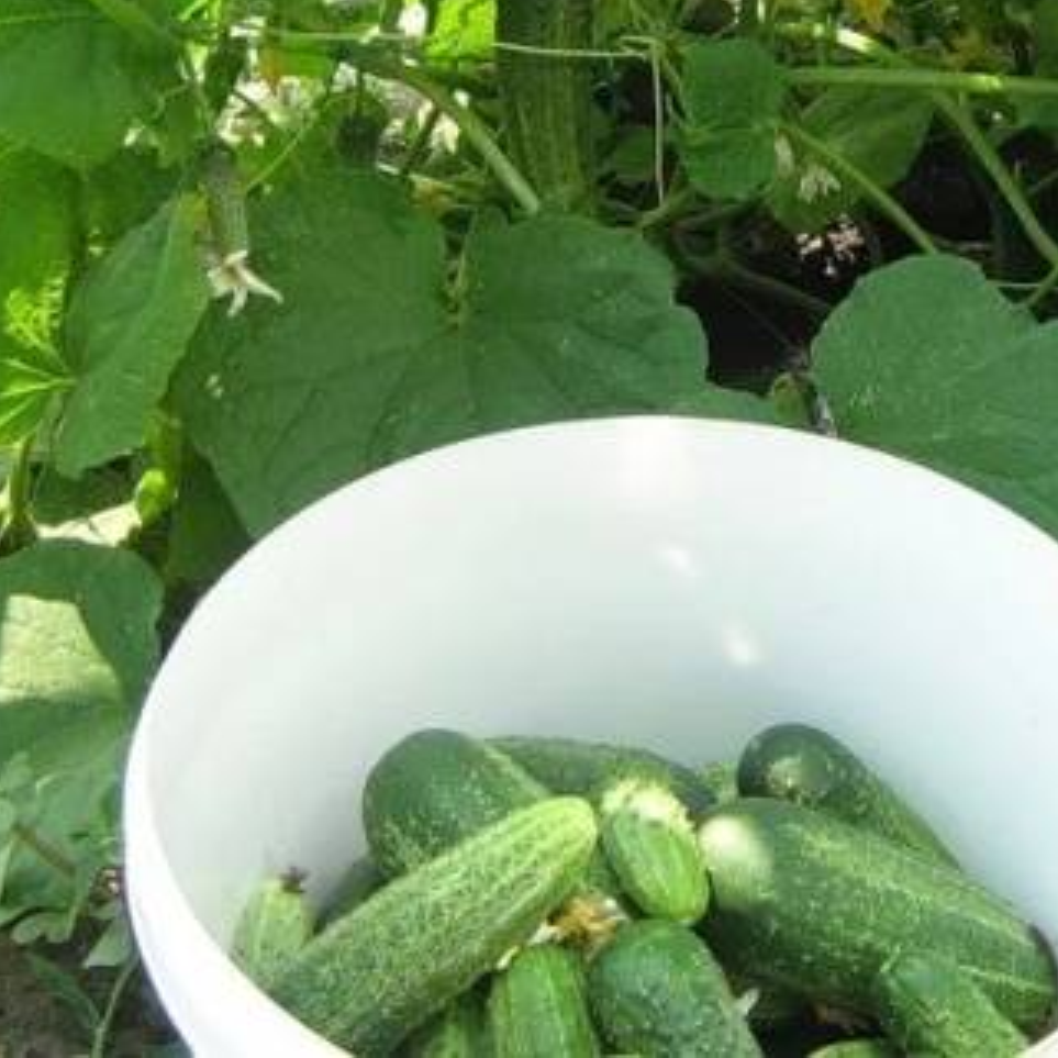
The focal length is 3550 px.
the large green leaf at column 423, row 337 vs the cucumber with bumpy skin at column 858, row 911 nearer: The cucumber with bumpy skin.
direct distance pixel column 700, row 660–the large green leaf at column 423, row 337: 0.15 meters.
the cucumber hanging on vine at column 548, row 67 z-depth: 1.35 meters.
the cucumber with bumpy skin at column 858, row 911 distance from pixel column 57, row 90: 0.40 meters.
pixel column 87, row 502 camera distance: 1.37 meters.
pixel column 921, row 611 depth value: 1.17 meters.
